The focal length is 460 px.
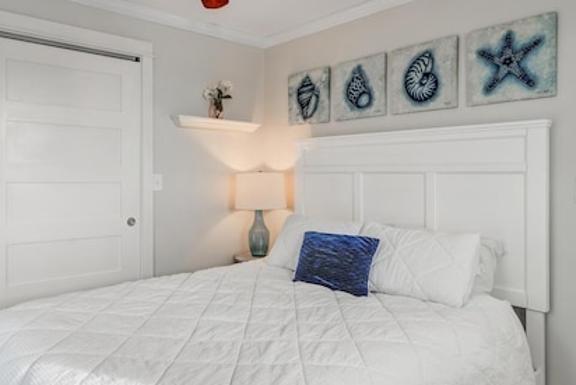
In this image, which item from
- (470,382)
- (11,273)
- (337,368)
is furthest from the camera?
(11,273)

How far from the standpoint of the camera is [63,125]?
2.74 metres

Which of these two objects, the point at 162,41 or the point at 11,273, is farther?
the point at 162,41

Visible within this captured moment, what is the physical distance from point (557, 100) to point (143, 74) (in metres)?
2.44

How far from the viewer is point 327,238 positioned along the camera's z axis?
8.28ft

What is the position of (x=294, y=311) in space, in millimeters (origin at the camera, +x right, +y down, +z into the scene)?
(23, 509, 1959)

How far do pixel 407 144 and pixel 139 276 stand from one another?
1.96 m

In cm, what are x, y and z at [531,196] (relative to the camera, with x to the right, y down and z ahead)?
(119, 2, 235)

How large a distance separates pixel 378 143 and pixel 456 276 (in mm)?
1092

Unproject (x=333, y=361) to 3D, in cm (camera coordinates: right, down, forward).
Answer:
(14, 53, 143)

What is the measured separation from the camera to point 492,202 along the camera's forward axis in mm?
2483

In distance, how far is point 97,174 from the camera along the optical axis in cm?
288

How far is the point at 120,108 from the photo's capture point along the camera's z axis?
3.00 meters

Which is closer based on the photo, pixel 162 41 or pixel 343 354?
pixel 343 354

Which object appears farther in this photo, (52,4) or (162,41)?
(162,41)

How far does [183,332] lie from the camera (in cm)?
167

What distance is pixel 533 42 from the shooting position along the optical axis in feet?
7.83

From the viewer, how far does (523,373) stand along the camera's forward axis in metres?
2.05

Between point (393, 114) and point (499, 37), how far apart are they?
72 centimetres

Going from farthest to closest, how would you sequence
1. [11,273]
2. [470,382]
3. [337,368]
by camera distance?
[11,273] → [470,382] → [337,368]

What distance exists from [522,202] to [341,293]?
1015 mm

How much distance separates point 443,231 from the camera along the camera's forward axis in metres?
2.63

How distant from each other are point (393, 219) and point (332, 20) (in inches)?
58.0
